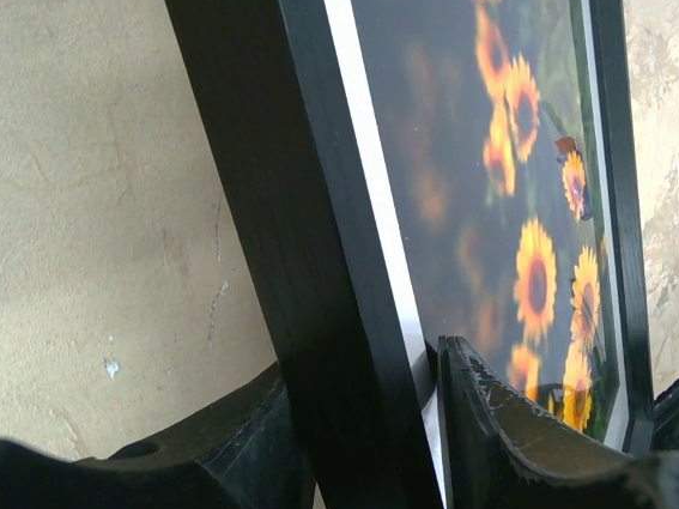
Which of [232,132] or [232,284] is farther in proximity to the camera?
[232,284]

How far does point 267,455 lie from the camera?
87mm

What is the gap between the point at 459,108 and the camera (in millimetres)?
161

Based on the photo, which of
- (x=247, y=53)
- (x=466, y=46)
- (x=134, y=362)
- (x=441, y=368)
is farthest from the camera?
(x=134, y=362)

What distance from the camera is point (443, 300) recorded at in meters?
0.148

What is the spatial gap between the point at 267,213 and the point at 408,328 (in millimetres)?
45

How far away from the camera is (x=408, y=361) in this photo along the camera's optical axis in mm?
112

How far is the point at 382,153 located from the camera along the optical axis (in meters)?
0.128

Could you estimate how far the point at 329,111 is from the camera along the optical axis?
3.74 inches

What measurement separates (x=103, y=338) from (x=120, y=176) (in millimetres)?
66

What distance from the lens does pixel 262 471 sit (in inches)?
3.25

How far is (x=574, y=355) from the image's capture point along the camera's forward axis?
257mm

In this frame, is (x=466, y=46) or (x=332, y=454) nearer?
(x=332, y=454)

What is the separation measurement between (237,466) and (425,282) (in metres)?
0.080

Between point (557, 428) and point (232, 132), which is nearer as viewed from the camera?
point (557, 428)

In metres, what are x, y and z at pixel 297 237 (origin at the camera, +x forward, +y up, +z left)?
(0.097, 0.003, 0.007)

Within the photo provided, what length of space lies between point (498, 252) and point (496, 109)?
5.3 cm

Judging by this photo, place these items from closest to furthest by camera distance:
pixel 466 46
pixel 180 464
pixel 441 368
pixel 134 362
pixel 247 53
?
1. pixel 180 464
2. pixel 247 53
3. pixel 441 368
4. pixel 466 46
5. pixel 134 362

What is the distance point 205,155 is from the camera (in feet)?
0.763

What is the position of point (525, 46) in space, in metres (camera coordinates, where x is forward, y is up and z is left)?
(0.211, 0.089, -0.079)

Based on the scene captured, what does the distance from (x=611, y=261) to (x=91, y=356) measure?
30.7 centimetres

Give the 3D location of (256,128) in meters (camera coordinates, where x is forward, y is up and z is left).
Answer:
(0.094, 0.022, 0.014)

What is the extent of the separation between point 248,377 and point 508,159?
0.157 meters
